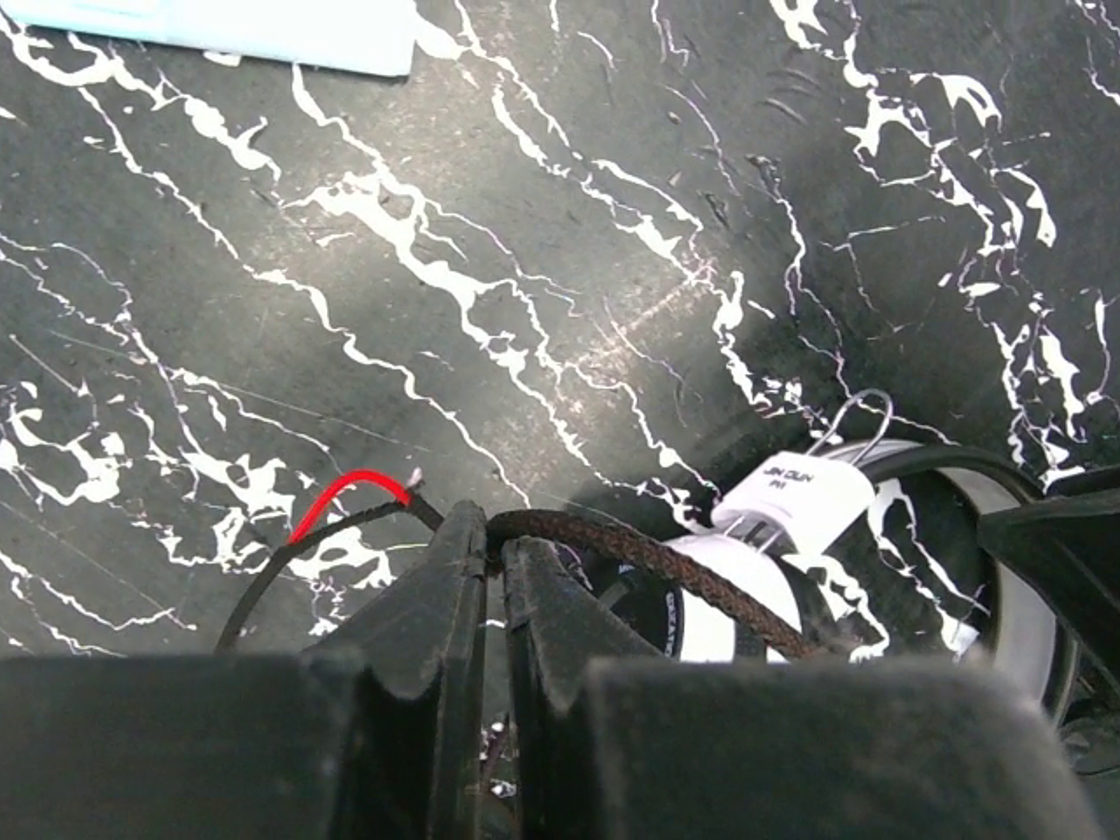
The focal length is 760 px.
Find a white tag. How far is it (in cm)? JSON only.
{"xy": [811, 494], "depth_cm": 24.1}
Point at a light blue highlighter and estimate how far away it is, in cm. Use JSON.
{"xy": [352, 35], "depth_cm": 22.8}
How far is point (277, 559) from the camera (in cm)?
26.7
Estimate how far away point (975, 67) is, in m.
0.270
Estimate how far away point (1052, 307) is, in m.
0.293
